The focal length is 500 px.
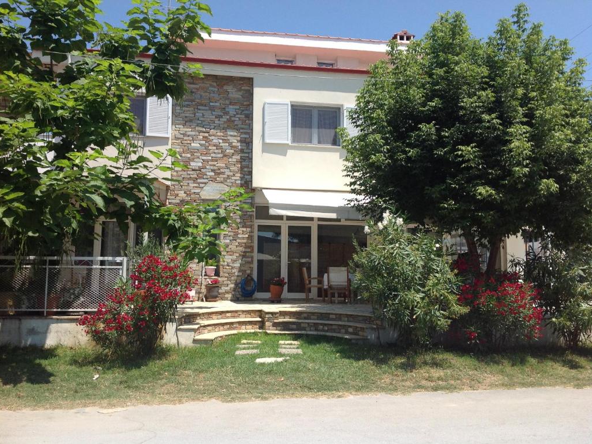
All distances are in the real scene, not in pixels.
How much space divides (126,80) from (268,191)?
6.80m

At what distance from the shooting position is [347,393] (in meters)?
7.54

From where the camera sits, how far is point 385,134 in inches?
411

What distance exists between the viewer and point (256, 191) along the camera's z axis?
14.5 meters

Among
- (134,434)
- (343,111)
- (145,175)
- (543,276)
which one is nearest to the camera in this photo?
(134,434)

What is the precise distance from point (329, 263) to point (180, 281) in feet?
22.1

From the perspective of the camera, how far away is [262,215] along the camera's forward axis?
48.4 ft

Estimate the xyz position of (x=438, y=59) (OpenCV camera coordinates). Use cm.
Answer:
(299, -341, 1043)

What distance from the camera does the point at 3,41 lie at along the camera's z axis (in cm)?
839

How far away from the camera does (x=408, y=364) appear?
347 inches

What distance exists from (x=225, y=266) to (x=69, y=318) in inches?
205

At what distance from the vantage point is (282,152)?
581 inches

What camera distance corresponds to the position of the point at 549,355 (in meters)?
9.89

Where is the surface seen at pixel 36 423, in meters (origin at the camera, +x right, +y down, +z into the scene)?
(-3.21, 2.49, 6.14)

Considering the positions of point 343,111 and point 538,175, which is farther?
point 343,111

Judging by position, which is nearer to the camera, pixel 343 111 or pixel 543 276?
pixel 543 276

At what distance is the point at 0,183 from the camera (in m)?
7.53

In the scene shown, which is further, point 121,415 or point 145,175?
point 145,175

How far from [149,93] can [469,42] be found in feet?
21.3

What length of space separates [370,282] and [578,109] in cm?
541

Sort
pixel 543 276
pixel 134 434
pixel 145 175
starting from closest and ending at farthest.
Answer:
pixel 134 434 → pixel 145 175 → pixel 543 276

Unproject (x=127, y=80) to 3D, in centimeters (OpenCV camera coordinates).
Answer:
(-266, -224, 785)

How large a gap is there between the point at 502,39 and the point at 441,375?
266 inches
